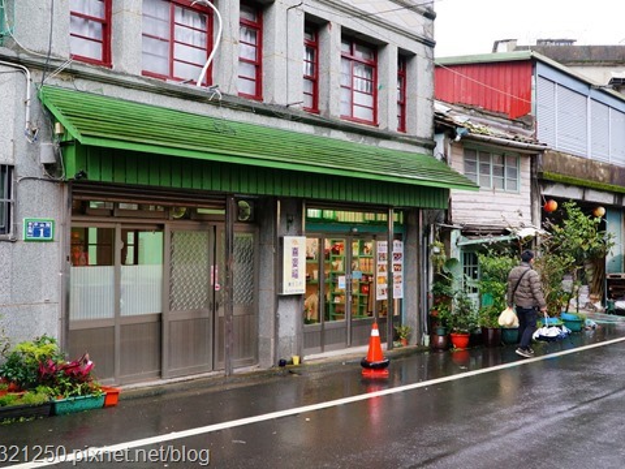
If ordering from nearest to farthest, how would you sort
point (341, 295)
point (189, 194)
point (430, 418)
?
1. point (430, 418)
2. point (189, 194)
3. point (341, 295)

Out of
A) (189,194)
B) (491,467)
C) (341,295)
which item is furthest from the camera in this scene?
(341,295)

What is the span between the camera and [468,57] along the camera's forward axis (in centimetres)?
2250

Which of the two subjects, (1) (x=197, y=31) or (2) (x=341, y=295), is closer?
(1) (x=197, y=31)

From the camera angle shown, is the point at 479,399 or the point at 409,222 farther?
the point at 409,222

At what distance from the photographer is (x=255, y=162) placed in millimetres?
10930

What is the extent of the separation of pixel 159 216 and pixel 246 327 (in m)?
2.82

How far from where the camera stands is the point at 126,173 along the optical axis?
9859 mm

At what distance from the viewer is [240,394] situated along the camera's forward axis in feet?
33.9

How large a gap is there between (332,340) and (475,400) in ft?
16.2

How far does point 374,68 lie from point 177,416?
31.9 feet

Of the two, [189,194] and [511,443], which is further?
[189,194]

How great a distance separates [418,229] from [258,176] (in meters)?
5.64

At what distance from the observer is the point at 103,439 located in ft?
25.3

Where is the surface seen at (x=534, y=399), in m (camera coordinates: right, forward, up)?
(3.15, 10.00, -2.34)

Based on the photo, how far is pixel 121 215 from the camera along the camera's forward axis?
34.8 feet

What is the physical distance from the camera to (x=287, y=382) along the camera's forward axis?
11.4 meters

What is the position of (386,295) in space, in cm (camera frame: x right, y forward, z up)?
(161, 1548, -133)

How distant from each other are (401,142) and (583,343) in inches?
245

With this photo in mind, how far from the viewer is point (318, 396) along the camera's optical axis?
33.4 ft

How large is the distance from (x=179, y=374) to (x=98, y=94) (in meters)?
4.56

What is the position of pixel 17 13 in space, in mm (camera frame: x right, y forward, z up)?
(-3913, 9359, 2928)

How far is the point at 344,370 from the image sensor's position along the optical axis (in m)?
12.6
